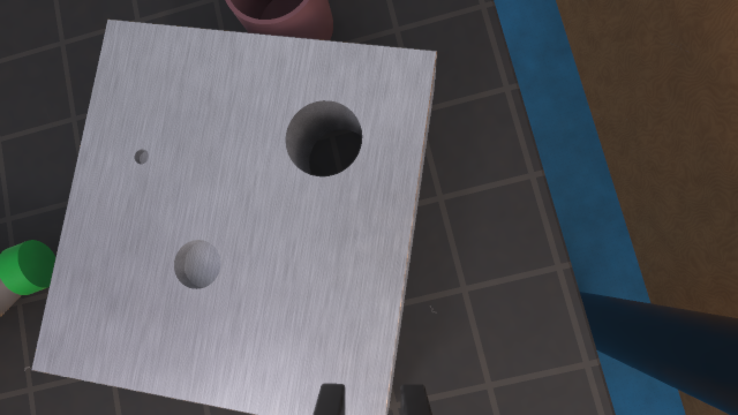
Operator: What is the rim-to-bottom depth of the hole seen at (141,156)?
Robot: about 0.5 cm
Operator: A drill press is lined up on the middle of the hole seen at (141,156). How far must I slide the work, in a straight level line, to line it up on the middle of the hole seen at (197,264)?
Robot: about 6.6 cm
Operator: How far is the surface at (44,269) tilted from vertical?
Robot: about 0°
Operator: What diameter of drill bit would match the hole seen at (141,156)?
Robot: about 0.8 cm
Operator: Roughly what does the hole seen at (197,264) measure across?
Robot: about 2.5 cm
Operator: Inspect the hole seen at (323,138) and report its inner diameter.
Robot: about 4.0 cm
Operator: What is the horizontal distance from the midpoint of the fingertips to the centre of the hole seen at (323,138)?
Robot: about 11.3 cm
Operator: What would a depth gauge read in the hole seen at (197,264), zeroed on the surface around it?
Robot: about 1.1 cm
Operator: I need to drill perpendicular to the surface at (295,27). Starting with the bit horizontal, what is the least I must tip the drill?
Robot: about 0°
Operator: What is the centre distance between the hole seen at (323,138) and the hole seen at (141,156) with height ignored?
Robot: about 9.9 cm
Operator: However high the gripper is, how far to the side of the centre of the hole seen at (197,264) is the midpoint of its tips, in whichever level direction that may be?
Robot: about 10.8 cm
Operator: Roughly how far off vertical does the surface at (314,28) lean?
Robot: about 1°
